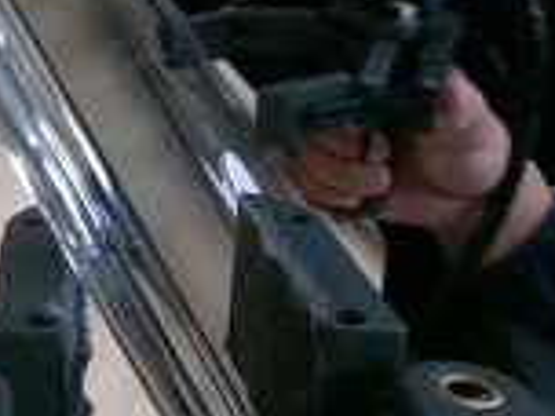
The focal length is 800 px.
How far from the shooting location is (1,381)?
6.7cm

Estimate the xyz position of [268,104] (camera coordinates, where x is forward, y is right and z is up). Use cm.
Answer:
(31.1, -0.5, 4.0)

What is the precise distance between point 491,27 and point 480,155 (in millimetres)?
62

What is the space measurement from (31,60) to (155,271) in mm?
28

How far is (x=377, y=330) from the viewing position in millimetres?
78

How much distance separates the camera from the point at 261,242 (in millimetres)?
96

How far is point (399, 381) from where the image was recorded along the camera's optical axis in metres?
0.077

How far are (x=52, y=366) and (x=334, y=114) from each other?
0.263m

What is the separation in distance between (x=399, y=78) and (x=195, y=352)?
0.280 meters

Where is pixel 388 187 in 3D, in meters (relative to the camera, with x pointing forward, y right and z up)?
(0.436, 0.055, 0.010)

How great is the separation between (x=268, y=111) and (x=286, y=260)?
0.741 feet

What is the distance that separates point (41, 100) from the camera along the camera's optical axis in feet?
0.268

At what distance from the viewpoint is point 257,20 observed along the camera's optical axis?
0.384 metres

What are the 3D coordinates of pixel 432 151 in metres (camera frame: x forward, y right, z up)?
(0.423, 0.074, 0.028)

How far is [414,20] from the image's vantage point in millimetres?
363

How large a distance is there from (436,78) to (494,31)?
0.081 m

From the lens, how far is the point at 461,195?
17.45 inches

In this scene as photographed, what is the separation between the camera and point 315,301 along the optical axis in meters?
0.082
